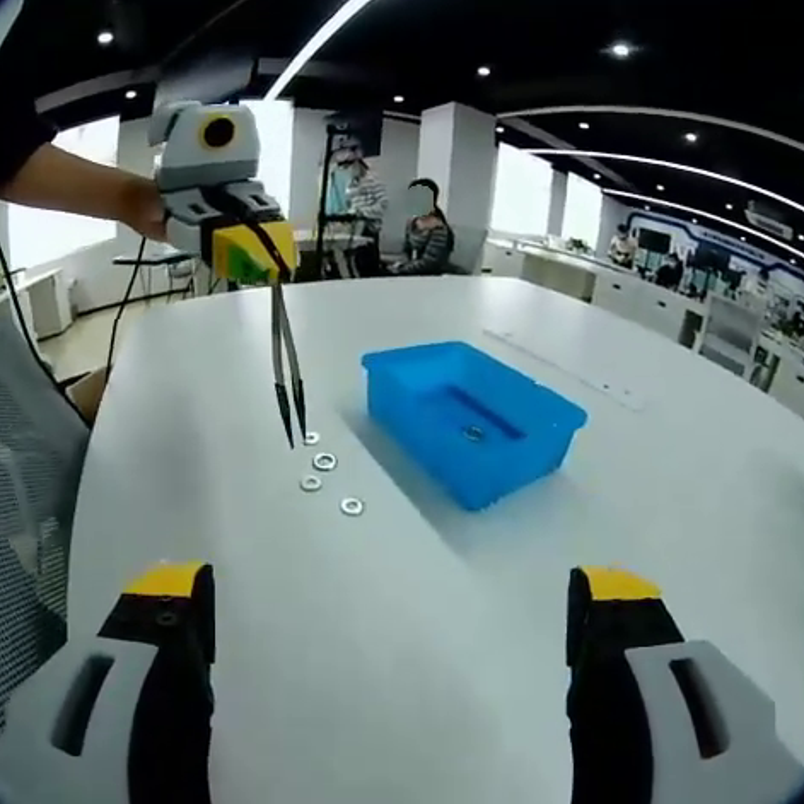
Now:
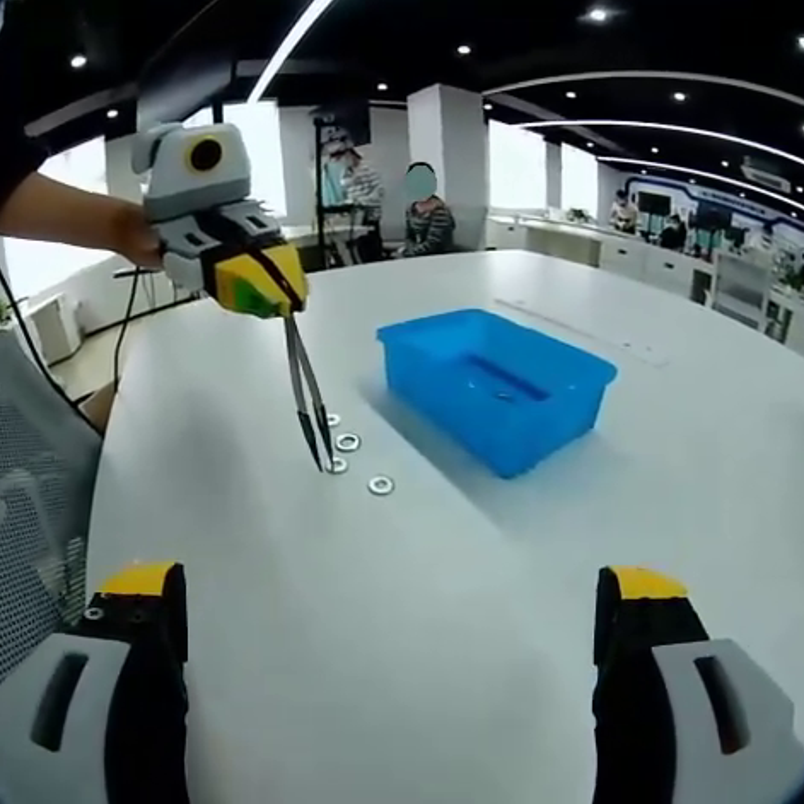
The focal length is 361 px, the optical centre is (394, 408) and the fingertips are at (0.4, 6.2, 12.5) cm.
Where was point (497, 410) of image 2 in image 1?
[469, 445]
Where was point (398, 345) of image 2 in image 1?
[381, 373]
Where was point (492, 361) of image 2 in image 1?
[471, 394]
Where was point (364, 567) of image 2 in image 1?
[330, 583]
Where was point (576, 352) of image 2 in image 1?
[549, 394]
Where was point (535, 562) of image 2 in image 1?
[496, 595]
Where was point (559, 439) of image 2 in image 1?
[525, 477]
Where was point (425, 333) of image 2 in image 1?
[408, 364]
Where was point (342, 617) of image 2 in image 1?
[306, 627]
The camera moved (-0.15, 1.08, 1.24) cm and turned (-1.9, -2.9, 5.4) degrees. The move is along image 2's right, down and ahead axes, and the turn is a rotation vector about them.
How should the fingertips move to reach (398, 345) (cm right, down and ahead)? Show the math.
Same point in image 1: (381, 373)
Lens distortion: small
Without the rotation = (381, 373) rotated by (1.9, 2.9, -5.4) degrees = (395, 361)
Disparity in y = 361 − 345 = 16 px
Pixels from centre = 361 − 408 = -47 px
Depth = (focal length × move down − pixels from centre × move ahead) / disparity = (361 × 1.08 − (-47) × 1.24) / 16 = (389.88 − (-58.28)) / 16 = 448.16 / 16 = 28.0 cm
Right of the camera = (x − centre x) × depth / focal length = (398 − 394) × 28.0 / 361 = 0.3 cm
Down from the camera = (y − centre y) × depth / focal length = (345 − 408) × 28.0 / 361 = -4.9 cm
From the fingertips = (right, down, depth) − fingertips = (0.3, -4.9, 28.0) − (0.4, 6.2, 12.5) = (-0.1, -11.1, 15.5) cm
Between the fingers? no
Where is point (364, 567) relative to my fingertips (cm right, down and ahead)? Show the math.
Same point in image 1: (330, 583)
Lens distortion: too large to triangulate
Estimated depth ≈ 17.0 cm
Right of the camera ≈ -1.5 cm
Down from the camera ≈ 8.1 cm
From the fingertips = (right, down, depth) − fingertips = (-1.5, 8.1, 17.0) − (0.4, 6.2, 12.5) = (-1.9, 1.9, 4.5) cm
Between the fingers? no
